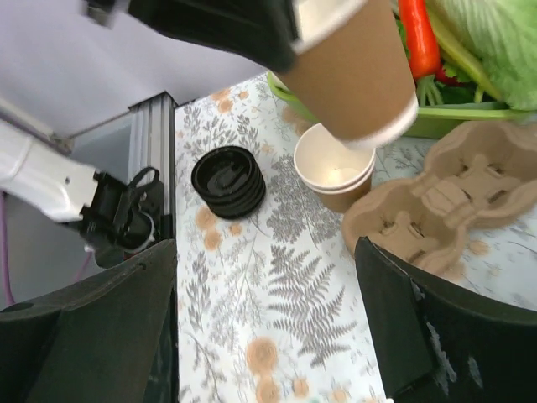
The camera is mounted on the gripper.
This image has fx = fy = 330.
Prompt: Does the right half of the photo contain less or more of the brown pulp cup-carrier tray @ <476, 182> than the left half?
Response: more

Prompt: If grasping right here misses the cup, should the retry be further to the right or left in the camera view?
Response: right

